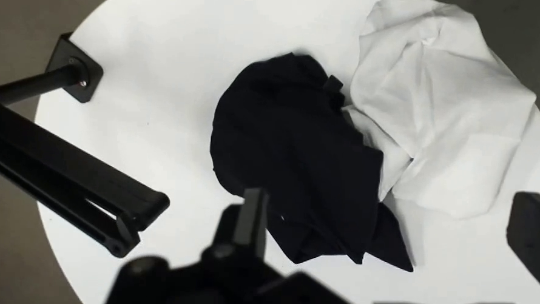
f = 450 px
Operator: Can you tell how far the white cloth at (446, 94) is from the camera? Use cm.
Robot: 50.7 cm
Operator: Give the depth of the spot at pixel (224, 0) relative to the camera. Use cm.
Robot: 62.6 cm
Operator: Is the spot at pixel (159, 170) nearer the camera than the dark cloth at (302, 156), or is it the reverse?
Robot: the dark cloth at (302, 156)
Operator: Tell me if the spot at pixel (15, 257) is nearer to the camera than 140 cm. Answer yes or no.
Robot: no
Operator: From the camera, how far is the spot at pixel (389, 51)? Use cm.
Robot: 52.7 cm
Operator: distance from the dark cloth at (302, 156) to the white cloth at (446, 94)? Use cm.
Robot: 19.2 cm
